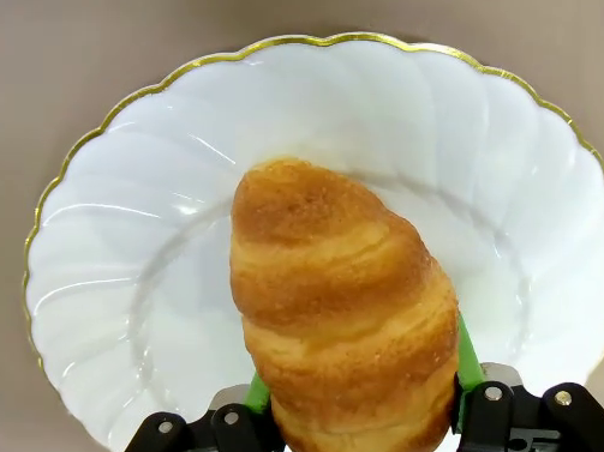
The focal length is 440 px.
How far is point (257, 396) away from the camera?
111mm

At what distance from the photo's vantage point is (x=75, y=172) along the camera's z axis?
109mm

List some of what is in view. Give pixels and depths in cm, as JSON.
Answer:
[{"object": "white plate", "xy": [165, 206], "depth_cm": 11.8}, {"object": "bread", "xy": [344, 319], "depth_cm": 9.8}]

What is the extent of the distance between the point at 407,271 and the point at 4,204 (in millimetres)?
132

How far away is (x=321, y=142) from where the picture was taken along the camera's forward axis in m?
0.110

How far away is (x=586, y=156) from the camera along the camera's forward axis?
0.352ft

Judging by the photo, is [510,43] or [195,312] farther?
[195,312]

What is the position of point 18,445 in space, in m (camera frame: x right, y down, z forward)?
(-0.175, 0.132, 0.201)

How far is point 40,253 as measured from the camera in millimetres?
121

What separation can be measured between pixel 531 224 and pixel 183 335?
0.396 feet

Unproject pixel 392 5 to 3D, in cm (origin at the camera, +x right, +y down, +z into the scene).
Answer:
(2.3, -5.8, 10.3)

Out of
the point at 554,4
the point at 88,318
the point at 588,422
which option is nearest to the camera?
the point at 588,422

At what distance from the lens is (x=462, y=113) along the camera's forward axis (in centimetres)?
10.4

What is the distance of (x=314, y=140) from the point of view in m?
0.110

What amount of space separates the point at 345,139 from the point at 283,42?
0.029 meters

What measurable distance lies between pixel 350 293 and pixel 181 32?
0.261 ft

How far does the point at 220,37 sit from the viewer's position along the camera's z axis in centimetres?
10.6
